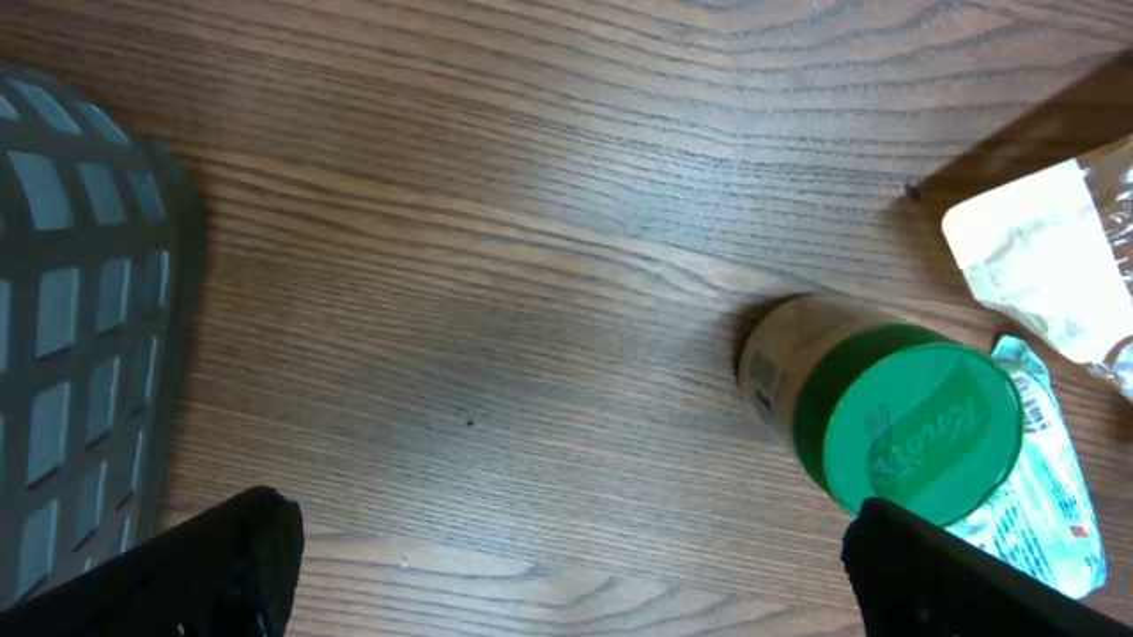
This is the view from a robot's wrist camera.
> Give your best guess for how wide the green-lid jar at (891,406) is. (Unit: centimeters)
6.2 centimeters, roughly.
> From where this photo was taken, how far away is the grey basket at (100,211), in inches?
6.2 inches or so.
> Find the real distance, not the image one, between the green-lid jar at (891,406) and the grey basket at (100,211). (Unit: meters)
I get 0.239 meters.
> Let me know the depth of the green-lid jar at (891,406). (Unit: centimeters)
About 17.8 centimeters.
